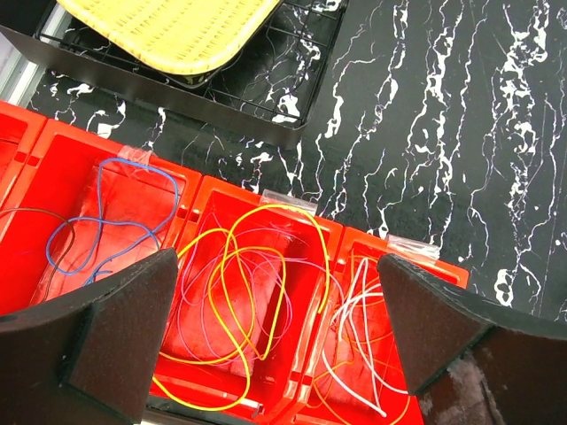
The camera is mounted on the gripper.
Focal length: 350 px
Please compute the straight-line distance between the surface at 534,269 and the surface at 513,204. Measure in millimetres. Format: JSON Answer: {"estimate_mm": 80}
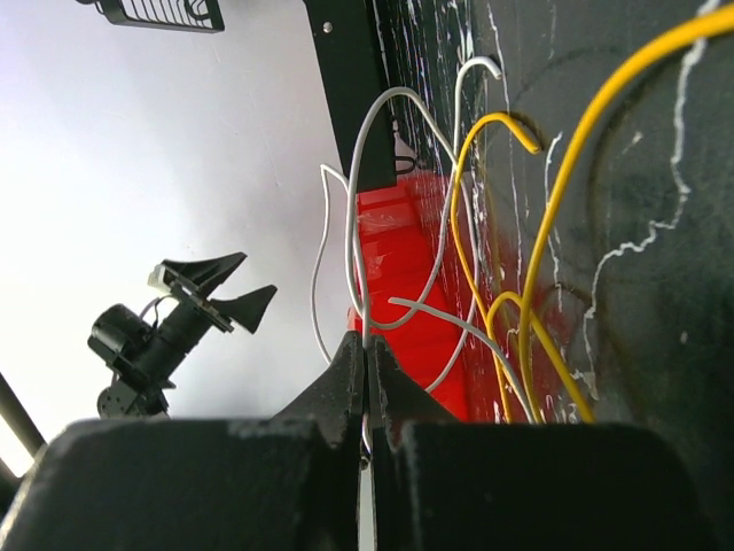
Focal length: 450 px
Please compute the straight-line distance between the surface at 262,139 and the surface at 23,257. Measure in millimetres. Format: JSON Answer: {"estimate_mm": 518}
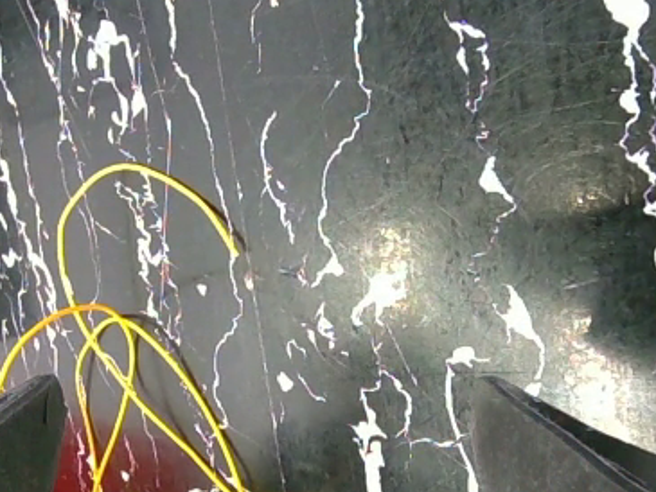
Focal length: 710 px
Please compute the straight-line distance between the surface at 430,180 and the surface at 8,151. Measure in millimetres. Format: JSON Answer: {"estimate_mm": 243}
